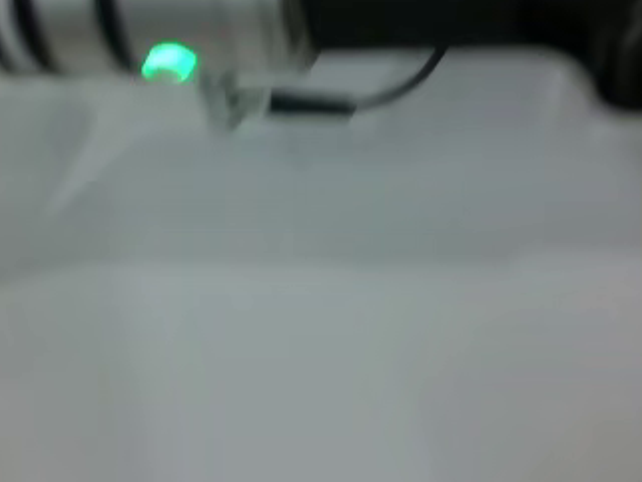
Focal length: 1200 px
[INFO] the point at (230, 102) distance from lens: 35 centimeters
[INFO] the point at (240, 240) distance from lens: 40 centimeters
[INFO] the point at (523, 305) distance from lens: 36 centimeters
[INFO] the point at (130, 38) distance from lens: 29 centimeters
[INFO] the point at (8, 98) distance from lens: 46 centimeters
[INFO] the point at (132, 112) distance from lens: 45 centimeters
